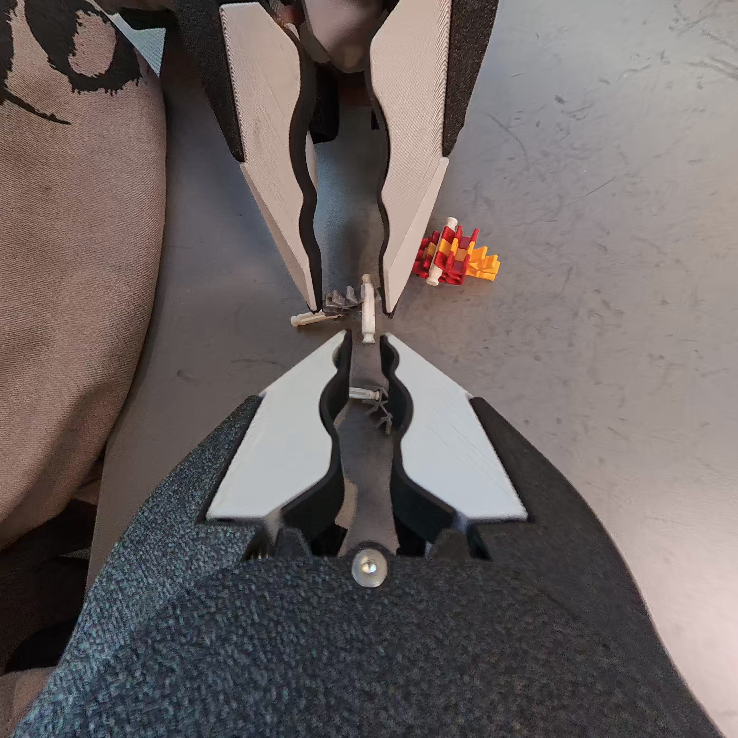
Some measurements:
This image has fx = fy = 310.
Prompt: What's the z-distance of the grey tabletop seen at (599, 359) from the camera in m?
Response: ~0.145 m.

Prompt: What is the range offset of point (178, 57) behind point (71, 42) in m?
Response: ~0.052 m.

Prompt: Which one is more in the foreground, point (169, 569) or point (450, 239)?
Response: Point (169, 569).

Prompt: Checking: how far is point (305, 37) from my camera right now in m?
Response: ~0.116 m.

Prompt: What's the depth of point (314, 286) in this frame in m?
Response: ~0.143 m.

